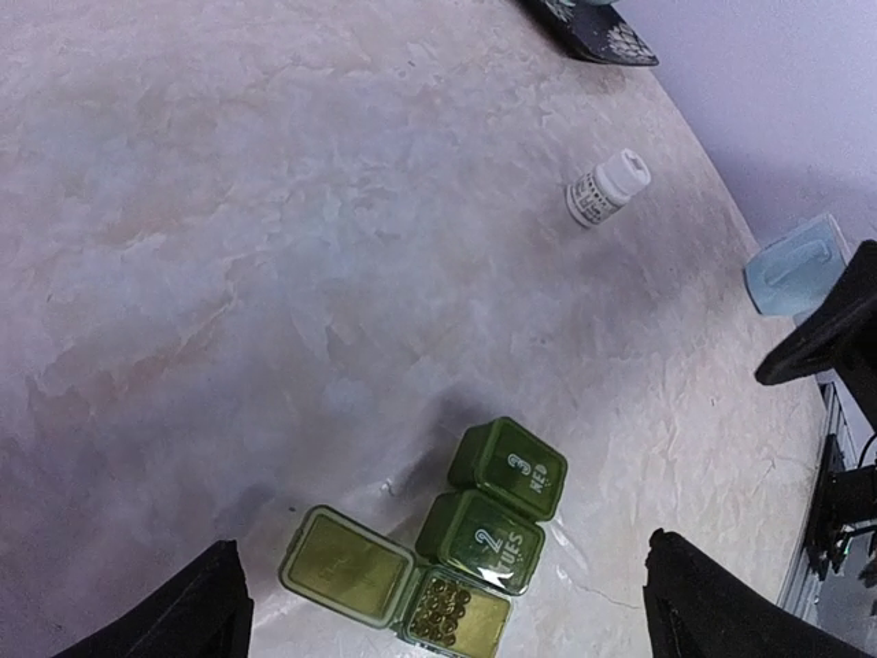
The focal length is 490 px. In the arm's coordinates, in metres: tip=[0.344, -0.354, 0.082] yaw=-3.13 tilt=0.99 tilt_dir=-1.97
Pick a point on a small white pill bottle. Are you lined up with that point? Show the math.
Small white pill bottle: pixel (607, 187)
Spot straight below the gripper: (356, 557)
Error right in the image ≈ 0.135 m
Error up in the image ≈ 0.189 m
Image right, in the arm's axes = (cos(yaw), sin(yaw)) = (cos(-3.13), sin(-3.13)) = (-1.000, -0.012)
Image up, in the arm's axes = (-sin(yaw), cos(yaw)) = (0.012, -1.000)
Move = error right × image right + error up × image up = 0.135 × (-1.000, -0.012) + 0.189 × (0.012, -1.000) = (-0.133, -0.191) m
Target = tip + move = (0.344, -0.354) + (-0.133, -0.191) = (0.211, -0.545) m
Distance to move = √((-0.133)² + (-0.191)²) = 0.233 m
Lined up (within 0.02 m)? 0.233 ≥ 0.02, so no
